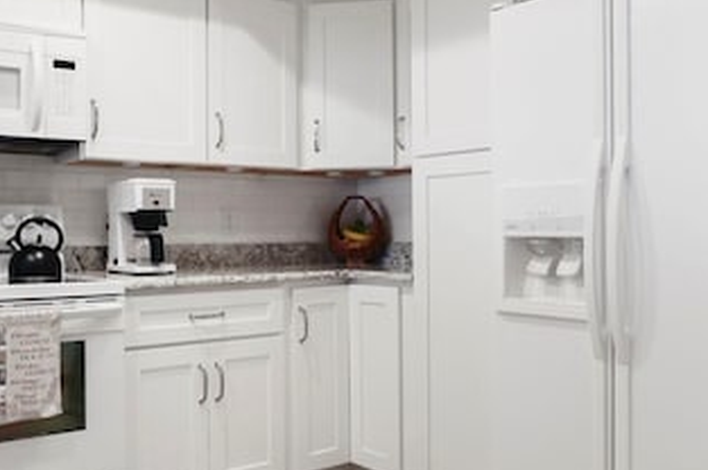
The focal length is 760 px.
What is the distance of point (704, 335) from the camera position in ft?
6.53

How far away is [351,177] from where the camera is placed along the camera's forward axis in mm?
4007

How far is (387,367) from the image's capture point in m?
3.17

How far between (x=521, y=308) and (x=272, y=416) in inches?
47.6

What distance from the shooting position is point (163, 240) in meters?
3.24

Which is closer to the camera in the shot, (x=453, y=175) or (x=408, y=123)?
(x=453, y=175)

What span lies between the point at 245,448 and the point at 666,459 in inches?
61.5

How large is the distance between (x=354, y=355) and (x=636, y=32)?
1760mm

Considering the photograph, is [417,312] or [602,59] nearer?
[602,59]

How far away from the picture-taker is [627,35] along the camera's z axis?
6.98 ft

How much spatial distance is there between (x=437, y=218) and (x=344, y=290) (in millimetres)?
630

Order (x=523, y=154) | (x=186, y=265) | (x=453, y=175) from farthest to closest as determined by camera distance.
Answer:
(x=186, y=265) → (x=453, y=175) → (x=523, y=154)

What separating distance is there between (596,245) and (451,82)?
1016 millimetres

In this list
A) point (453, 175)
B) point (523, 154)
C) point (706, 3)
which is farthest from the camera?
point (453, 175)

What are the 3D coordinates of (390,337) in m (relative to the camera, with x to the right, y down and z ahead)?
(0.14, 0.42, 3.16)

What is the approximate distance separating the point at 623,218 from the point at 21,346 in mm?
1774

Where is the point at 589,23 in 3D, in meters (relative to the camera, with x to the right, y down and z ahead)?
(0.63, -0.58, 2.20)

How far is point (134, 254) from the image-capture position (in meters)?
2.95

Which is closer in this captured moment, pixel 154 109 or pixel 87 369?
pixel 87 369

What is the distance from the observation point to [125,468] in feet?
8.55

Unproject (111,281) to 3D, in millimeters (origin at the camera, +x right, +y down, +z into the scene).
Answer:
(-838, 160, 2529)

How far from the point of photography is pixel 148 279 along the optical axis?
2.75 m

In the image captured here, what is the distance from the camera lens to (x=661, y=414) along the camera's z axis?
206 centimetres
